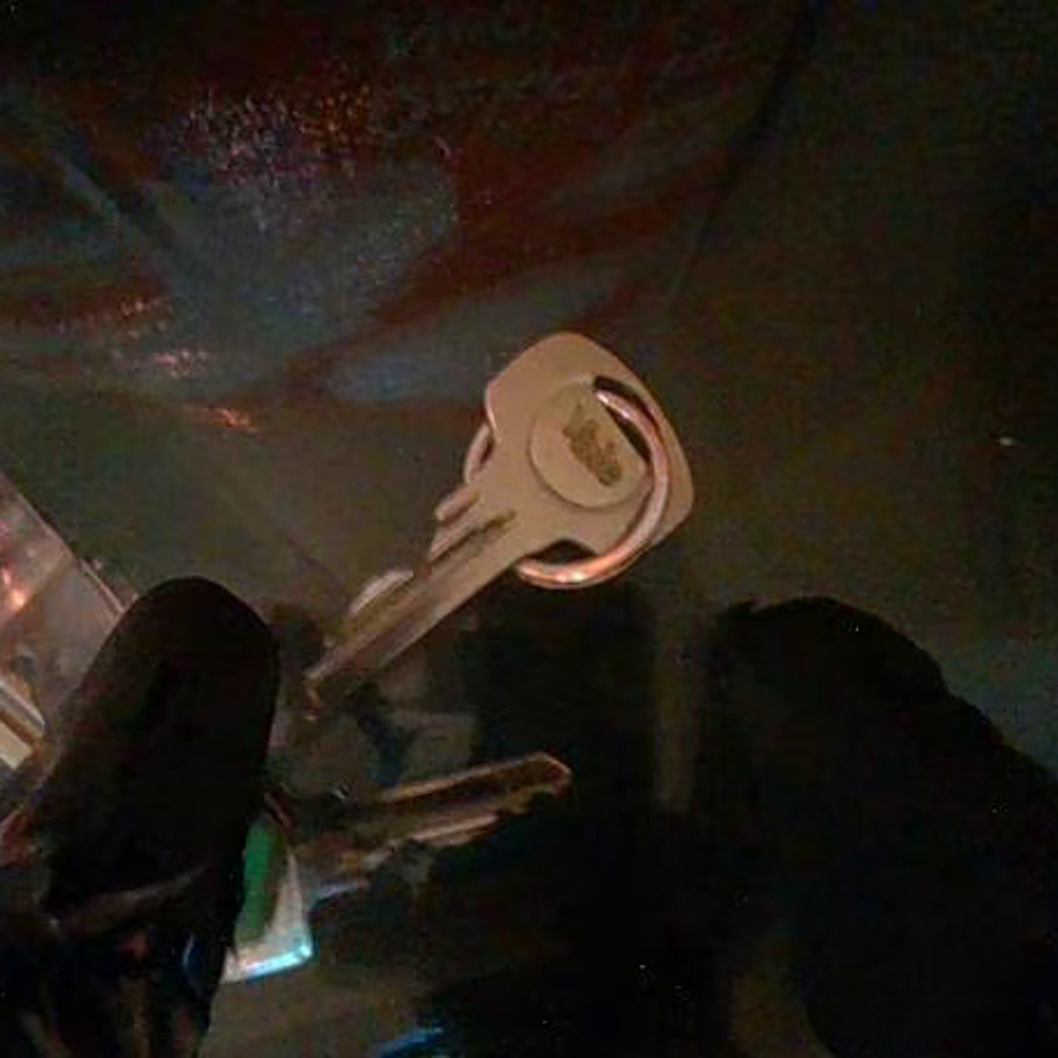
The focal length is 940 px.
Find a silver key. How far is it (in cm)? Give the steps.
Location: (558, 476)
Edges: (304, 678), (650, 397)
Span in the image = √((650 - 304)² + (678 - 397)²) = 446 px
Physical span ≈ 5.2 cm
Depth = focal length · physical span / span in the image = 940 · 5.2 / 446 = 11.0 cm
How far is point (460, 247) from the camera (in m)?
0.121
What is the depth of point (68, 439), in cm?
12.6
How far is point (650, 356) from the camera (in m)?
0.115
